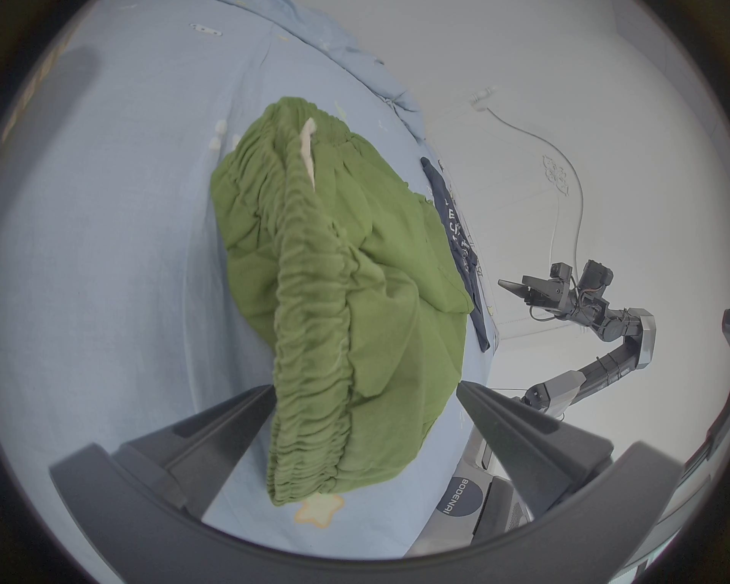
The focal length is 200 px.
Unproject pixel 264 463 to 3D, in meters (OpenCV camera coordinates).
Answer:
(-0.052, 0.088, 0.074)

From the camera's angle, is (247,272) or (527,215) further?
(527,215)

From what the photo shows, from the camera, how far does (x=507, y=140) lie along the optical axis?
72.0cm

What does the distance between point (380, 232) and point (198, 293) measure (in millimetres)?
118

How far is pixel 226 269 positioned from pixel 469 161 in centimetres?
122.8

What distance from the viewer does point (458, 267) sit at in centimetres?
48.2

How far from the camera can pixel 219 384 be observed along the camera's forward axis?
72mm

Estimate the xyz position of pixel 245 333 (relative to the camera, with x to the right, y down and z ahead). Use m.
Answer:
(-0.060, 0.021, 0.089)

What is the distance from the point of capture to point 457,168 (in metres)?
0.923

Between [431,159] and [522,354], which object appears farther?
[431,159]

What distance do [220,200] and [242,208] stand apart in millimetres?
16

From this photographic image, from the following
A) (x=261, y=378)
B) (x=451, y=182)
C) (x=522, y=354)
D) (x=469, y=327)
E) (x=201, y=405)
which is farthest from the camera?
(x=451, y=182)

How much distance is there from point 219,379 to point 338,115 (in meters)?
0.341

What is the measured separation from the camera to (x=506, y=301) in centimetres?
78.8

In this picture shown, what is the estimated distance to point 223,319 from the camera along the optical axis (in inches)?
3.23

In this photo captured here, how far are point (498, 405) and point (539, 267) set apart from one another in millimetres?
968

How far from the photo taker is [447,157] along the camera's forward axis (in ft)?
3.124

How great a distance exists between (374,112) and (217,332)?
21.92 inches

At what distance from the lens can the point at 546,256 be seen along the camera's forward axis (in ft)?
2.202

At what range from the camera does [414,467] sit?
0.158m

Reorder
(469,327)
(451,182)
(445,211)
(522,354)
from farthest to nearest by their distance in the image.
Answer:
(451,182) → (522,354) → (445,211) → (469,327)

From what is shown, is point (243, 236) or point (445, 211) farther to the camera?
point (445, 211)

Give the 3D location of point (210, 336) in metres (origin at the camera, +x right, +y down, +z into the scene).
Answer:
(-0.071, 0.020, 0.076)
